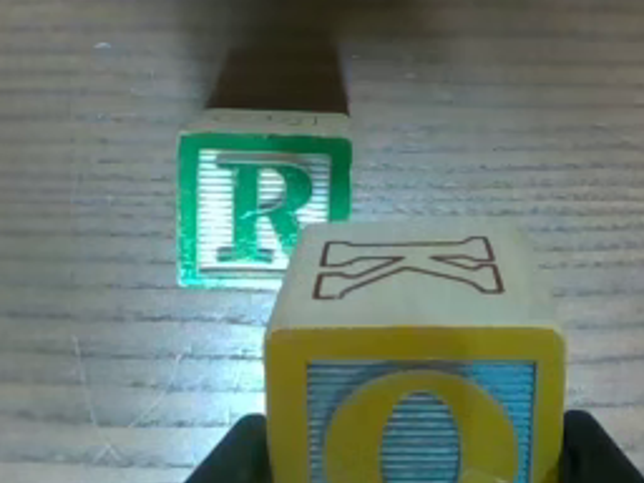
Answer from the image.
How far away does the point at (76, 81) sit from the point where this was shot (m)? That's 0.166 meters.
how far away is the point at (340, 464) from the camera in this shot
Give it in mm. Depth: 84 millimeters.
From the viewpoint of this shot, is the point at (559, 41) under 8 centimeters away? no
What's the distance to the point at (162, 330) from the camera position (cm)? Approximately 18.1 centimeters.
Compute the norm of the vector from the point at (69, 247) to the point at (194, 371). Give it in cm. Close to 3.7 centimeters.
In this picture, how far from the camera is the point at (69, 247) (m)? 0.176 meters.
